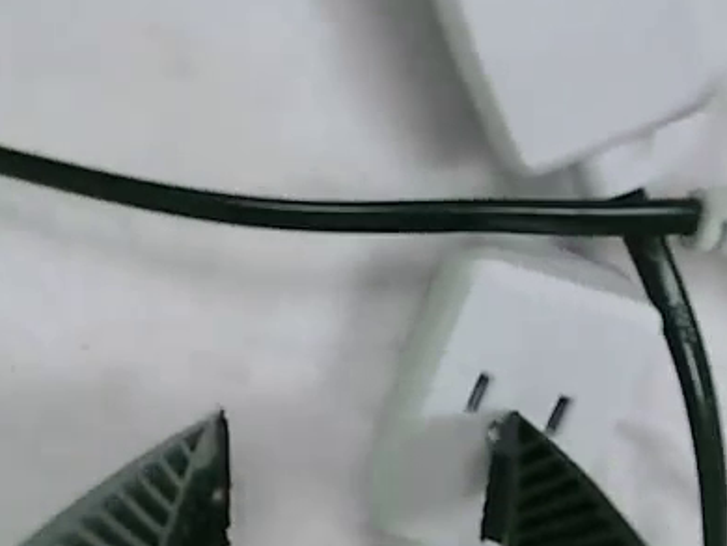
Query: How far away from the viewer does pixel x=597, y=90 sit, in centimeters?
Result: 10.8 cm.
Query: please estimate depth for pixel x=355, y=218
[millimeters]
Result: 117 mm.
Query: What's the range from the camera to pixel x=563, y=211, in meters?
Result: 0.117 m.
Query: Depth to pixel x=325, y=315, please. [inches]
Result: 5.2 in.
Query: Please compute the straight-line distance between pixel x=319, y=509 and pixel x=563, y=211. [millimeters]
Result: 67 mm.
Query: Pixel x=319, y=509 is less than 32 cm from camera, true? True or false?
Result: True.
